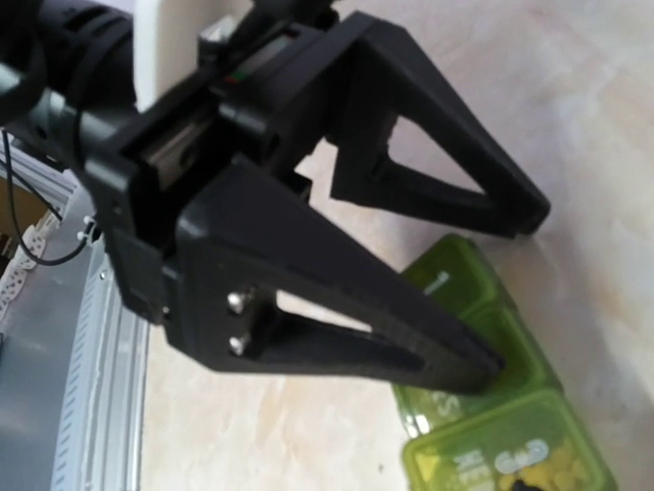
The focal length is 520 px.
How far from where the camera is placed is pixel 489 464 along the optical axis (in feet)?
0.378

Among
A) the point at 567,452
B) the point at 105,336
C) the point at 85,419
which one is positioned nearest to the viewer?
the point at 567,452

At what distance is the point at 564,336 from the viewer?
0.141 m

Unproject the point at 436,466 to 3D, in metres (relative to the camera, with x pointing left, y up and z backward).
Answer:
(-0.029, -0.056, -0.125)

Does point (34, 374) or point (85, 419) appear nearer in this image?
point (85, 419)

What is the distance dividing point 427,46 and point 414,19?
34 millimetres

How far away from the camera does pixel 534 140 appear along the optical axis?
0.181 meters

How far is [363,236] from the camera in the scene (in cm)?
22.6

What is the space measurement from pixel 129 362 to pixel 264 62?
0.270 metres

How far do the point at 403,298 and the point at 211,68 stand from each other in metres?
0.077

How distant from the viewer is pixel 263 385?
0.229 meters

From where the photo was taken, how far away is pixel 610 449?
117 millimetres

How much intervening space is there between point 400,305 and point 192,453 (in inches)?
7.08

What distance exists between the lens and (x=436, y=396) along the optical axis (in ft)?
0.440

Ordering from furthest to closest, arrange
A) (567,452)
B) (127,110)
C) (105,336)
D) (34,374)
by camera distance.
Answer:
(34,374)
(105,336)
(127,110)
(567,452)

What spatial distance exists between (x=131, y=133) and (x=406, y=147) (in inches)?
5.80

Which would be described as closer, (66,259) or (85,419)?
(85,419)

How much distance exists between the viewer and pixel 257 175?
0.356ft

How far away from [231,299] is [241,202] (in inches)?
0.94

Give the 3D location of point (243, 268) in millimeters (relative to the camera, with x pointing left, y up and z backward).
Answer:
(16, -5, -105)

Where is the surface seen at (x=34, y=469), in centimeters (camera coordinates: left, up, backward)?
(24.2, -18.7, -38.5)

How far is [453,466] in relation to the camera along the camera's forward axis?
122 millimetres

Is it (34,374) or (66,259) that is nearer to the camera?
(34,374)
